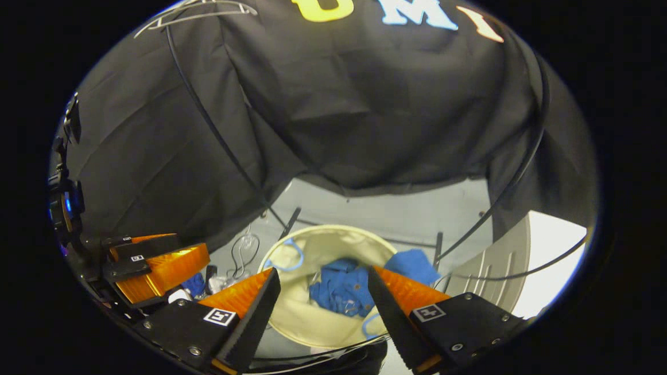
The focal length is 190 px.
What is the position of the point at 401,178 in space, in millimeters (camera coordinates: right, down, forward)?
(373, -56, 959)

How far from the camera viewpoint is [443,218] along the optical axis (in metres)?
0.85

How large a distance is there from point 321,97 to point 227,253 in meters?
1.22

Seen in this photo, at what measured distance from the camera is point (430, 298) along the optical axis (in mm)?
87

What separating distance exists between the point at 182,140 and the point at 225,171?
0.30m

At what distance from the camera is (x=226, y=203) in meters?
0.90

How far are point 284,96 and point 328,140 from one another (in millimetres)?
342

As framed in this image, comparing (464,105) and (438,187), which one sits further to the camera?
(438,187)

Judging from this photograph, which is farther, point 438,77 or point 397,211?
point 397,211

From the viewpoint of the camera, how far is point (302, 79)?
71.6 centimetres

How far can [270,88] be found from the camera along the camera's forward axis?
2.508 feet

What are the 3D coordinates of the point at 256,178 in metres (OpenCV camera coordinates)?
(-0.441, -0.059, 0.996)

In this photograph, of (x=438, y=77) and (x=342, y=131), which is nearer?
(x=438, y=77)

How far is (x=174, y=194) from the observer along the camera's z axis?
61.7 cm

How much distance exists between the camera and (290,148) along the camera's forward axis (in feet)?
3.45

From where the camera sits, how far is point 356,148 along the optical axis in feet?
2.87

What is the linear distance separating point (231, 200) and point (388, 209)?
0.88 metres
